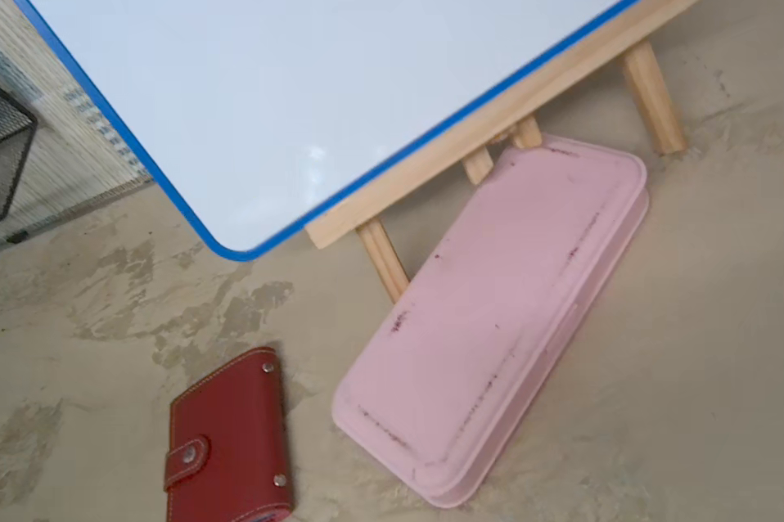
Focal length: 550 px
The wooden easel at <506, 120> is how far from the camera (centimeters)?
27.9 centimeters
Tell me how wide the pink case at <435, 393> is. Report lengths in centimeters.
8.9 centimeters
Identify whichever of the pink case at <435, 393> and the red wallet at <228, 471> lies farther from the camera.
the red wallet
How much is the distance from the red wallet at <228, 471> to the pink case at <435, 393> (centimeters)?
13.7 centimeters
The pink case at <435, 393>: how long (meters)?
0.199 meters
